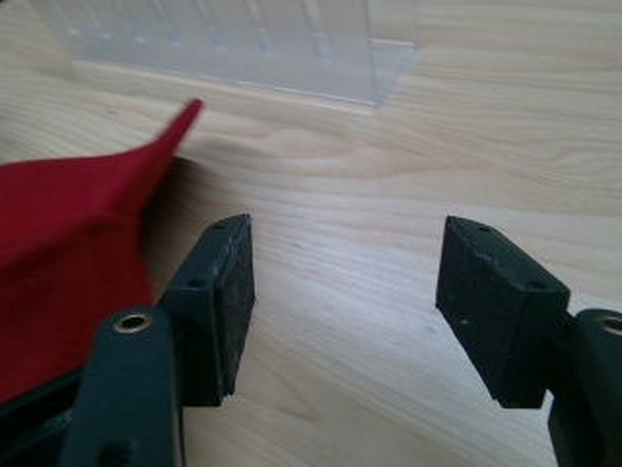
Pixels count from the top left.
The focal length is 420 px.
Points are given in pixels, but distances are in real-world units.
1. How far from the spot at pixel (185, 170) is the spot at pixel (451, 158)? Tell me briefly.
They're about 150mm apart.
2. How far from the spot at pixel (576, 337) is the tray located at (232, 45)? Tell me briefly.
They're about 254mm apart.
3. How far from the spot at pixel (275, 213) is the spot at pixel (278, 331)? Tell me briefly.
They're about 65mm apart.
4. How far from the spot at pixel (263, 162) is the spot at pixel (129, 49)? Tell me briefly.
They're about 171mm apart.
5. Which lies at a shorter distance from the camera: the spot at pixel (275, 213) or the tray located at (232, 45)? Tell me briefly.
That's the spot at pixel (275, 213).
